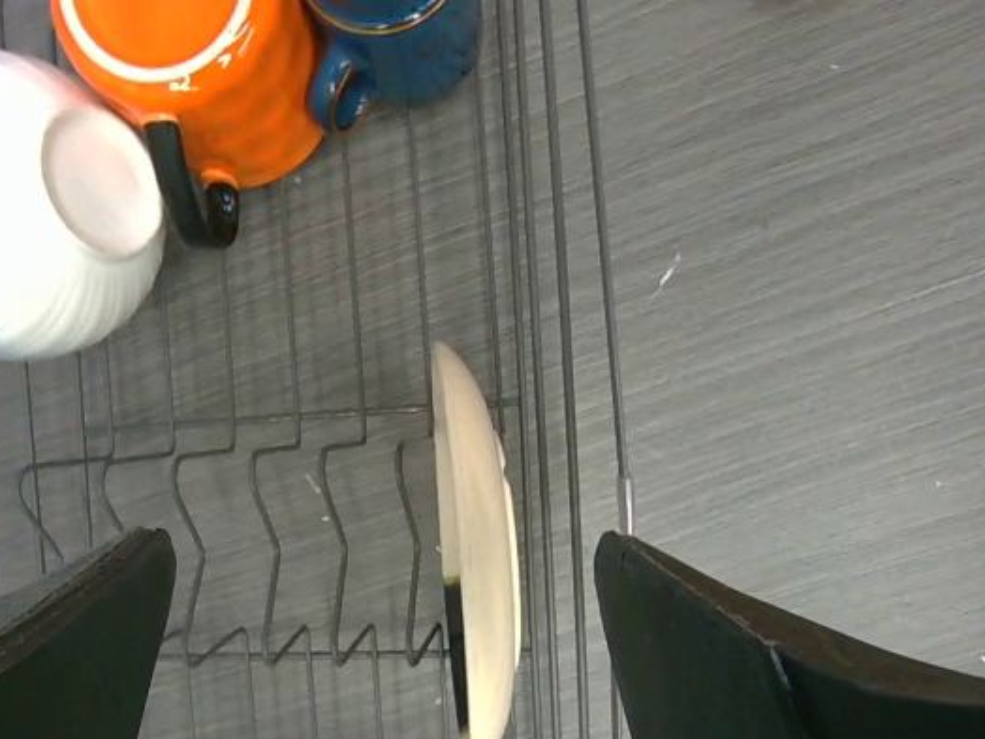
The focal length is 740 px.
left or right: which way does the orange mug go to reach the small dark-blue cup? right
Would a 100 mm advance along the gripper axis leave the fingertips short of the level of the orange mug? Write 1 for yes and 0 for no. 1
